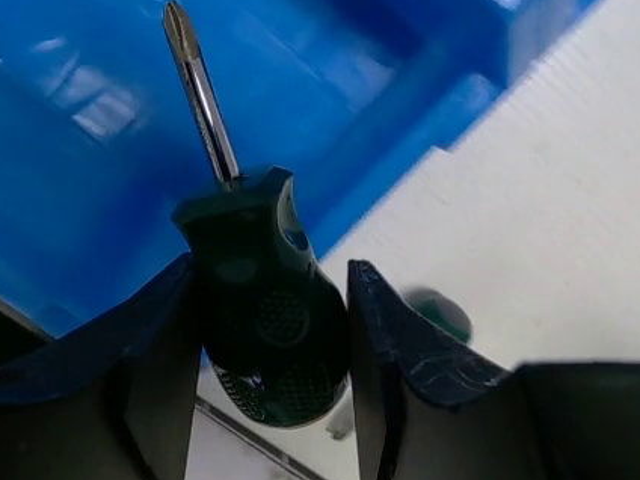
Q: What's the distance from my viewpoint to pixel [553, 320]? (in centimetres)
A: 30.8
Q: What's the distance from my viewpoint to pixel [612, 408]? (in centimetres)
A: 3.3
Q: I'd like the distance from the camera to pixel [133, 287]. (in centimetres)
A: 19.1
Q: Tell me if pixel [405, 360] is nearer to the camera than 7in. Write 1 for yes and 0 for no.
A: 1
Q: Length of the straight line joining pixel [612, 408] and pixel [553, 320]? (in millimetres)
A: 294
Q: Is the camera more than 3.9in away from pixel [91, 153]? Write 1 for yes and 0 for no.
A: 1
